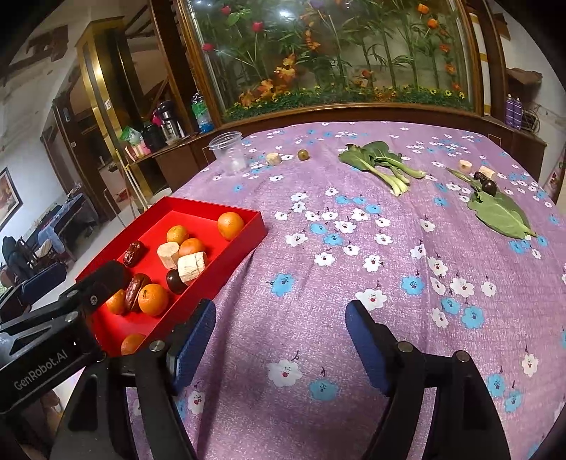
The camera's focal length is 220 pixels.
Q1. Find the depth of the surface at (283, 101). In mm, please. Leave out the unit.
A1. 1172

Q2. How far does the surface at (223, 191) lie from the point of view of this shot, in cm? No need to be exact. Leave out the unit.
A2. 40

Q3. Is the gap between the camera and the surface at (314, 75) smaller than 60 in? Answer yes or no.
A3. yes

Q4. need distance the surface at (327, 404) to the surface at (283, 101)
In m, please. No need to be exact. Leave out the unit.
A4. 1.47

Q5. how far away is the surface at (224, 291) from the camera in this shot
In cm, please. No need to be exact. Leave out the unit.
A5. 21

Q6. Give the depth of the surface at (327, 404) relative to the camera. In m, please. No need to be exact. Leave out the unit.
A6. 0.12

